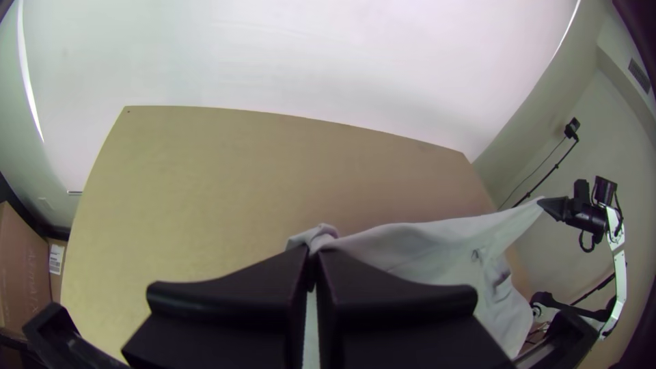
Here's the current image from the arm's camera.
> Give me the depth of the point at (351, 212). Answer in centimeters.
The camera sees the point at (351, 212) at a depth of 45.8 centimeters.
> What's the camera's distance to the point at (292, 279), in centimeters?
The point at (292, 279) is at a depth of 6.0 centimeters.
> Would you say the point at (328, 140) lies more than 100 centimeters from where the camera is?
No
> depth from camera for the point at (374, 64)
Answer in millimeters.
The camera sees the point at (374, 64) at a depth of 542 millimeters.
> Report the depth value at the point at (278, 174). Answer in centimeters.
From the lens, the point at (278, 174) is about 45.6 centimeters away.
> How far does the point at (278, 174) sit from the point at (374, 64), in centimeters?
The distance of the point at (374, 64) from the point at (278, 174) is about 38.2 centimeters.
